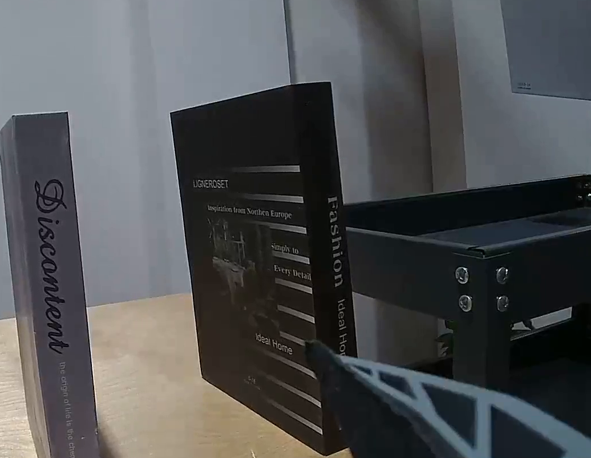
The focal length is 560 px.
Q: How far away does the point at 223,294 sit from the point where this was shot?
A: 0.46 m
B: 0.30 m
A: A: 0.46 m
Q: Compare the depth of the point at 304,300 and the point at 348,44. Which is farther?
A: the point at 304,300
B: the point at 348,44
A: B: the point at 348,44
Q: How far off is the point at 389,24 from the point at 468,81?
A: 0.57 m
B: 0.40 m
A: B: 0.40 m
Q: depth from camera for the point at 334,59
A: 3.61 m
B: 2.26 m
A: B: 2.26 m
Q: quick q: the point at 288,108 farther from cam than the point at 389,24?
A: Yes
B: No
A: B: No
